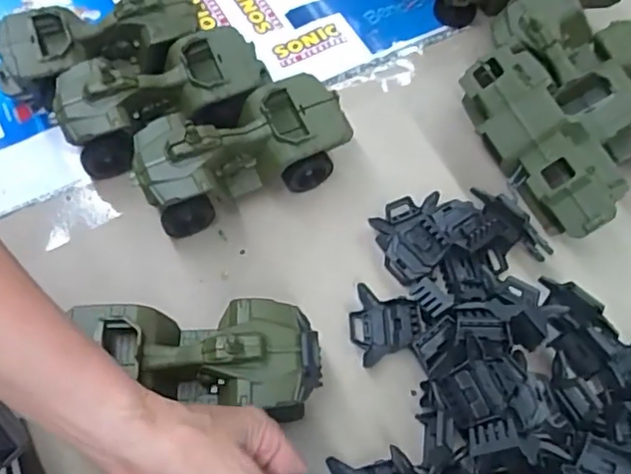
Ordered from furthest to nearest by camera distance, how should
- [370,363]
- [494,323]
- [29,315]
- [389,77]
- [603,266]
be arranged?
[389,77], [603,266], [370,363], [494,323], [29,315]

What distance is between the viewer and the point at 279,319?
442 millimetres

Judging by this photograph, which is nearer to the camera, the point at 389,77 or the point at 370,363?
the point at 370,363

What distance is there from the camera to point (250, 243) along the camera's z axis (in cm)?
54.1

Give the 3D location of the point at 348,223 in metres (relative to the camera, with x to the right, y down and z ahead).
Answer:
(0.030, -0.012, 0.550)

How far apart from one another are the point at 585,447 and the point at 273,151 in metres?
0.320

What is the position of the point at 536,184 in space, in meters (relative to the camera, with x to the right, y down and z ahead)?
(0.188, -0.044, 0.522)

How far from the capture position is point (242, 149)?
51.8 centimetres

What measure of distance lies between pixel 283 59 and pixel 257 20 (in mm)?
59

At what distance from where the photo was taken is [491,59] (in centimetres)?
54.9

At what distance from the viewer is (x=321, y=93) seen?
0.527 meters

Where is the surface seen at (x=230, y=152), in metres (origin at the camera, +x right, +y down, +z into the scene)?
(-0.071, -0.070, 0.512)

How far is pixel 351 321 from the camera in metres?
0.507

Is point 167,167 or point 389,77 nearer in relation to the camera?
point 167,167

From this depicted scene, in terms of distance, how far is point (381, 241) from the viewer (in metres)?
0.532

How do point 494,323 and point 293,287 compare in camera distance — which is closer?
point 494,323

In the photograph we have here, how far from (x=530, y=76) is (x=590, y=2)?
0.453 ft

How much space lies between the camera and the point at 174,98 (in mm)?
542

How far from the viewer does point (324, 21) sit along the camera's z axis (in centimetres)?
64.8

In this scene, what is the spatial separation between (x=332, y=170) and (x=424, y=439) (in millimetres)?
247

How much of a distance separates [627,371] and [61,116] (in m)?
0.505

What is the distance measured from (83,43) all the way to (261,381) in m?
0.352

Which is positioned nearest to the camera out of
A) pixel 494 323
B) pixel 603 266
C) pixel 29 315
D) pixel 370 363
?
pixel 29 315
